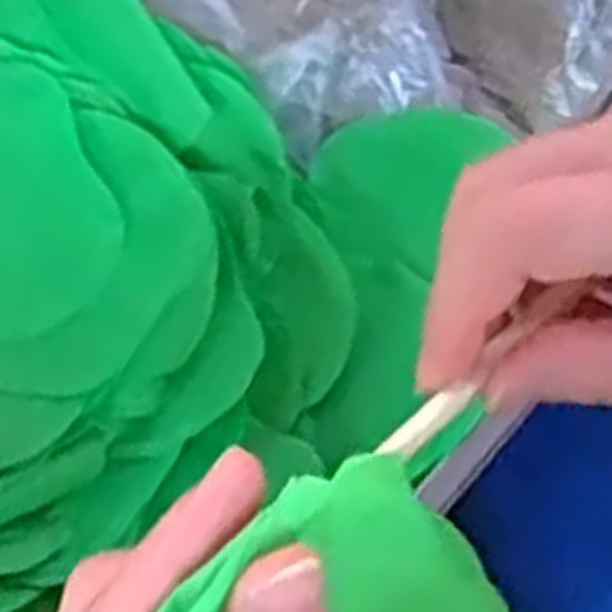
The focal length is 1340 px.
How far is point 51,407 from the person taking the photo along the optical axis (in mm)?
401

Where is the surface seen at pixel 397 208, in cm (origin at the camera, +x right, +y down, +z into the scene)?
(3.1, -3.2, 45.0)

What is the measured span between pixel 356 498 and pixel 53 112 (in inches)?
8.77

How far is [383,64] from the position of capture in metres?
0.45

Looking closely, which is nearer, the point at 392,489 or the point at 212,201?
the point at 392,489

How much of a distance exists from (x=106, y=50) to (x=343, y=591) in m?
0.23

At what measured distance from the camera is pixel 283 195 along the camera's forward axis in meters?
0.44

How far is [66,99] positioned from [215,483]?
0.22 m

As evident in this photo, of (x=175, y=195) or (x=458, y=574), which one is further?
(x=175, y=195)

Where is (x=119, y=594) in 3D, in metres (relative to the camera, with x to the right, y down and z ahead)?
(-0.035, 0.054, 0.250)

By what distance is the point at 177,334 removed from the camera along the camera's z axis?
0.41 meters

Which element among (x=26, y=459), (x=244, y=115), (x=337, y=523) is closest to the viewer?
(x=337, y=523)

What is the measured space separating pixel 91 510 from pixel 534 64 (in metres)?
0.21

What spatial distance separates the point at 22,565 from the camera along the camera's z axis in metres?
0.39

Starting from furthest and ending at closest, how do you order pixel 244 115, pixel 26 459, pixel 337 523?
pixel 244 115 → pixel 26 459 → pixel 337 523

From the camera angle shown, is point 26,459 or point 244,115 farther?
point 244,115

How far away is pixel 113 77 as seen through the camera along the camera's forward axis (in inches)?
17.12

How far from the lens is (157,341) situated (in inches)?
16.19

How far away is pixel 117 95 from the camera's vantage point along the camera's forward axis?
435 mm

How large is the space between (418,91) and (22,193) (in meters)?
0.13

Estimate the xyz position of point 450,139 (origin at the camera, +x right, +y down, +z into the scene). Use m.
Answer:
(0.048, -0.055, 0.445)

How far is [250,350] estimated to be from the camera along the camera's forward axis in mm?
413

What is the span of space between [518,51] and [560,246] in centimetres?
20.9
